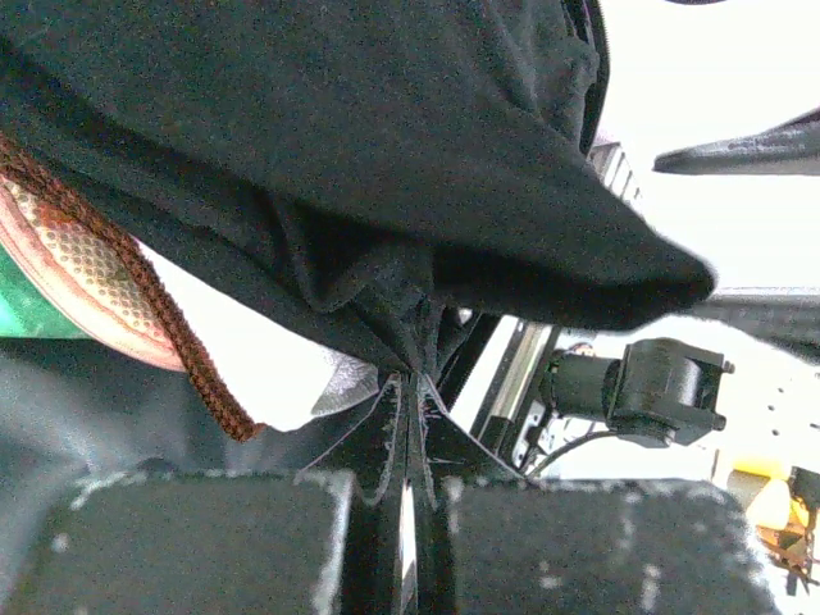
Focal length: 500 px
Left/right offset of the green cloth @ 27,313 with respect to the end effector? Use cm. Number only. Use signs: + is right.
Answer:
-12.7
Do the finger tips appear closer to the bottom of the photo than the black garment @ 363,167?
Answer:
yes
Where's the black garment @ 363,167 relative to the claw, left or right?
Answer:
left
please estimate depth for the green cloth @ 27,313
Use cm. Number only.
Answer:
16.8
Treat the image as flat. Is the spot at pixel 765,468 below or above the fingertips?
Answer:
below
